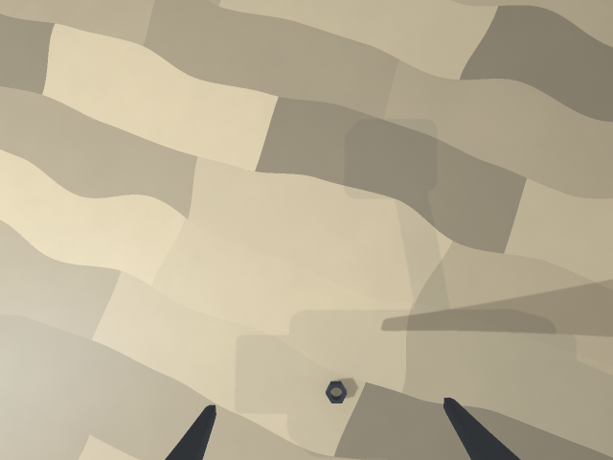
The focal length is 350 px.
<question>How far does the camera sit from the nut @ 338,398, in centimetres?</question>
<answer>18.3 cm</answer>
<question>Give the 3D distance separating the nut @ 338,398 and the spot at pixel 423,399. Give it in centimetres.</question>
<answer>4.5 cm</answer>
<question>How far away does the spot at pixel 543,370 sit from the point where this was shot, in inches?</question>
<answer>7.1 in</answer>
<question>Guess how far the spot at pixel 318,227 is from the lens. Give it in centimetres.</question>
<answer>19.2 cm</answer>
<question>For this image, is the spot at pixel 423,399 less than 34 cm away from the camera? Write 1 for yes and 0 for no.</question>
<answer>1</answer>
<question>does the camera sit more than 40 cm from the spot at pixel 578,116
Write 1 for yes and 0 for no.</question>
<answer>0</answer>
